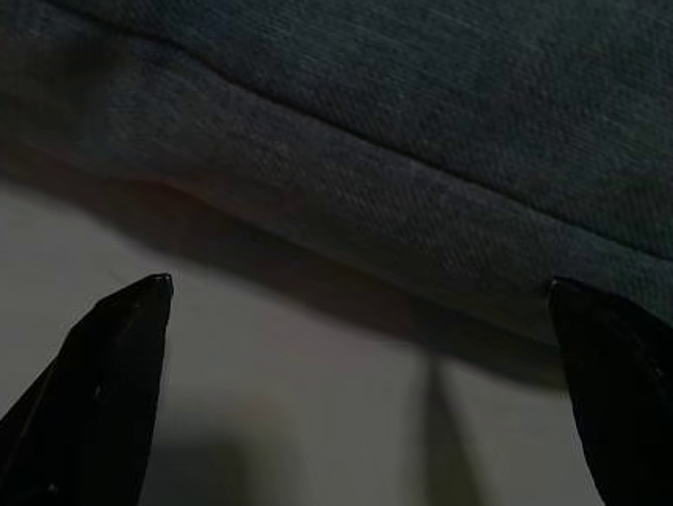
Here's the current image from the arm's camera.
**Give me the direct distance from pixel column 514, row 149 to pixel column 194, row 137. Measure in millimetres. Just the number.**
53

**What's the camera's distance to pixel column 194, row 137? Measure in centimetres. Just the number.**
10.8

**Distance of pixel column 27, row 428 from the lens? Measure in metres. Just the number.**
0.072

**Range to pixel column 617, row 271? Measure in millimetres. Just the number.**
106

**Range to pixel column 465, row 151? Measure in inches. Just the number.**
3.8

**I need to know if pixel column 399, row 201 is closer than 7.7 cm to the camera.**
No.

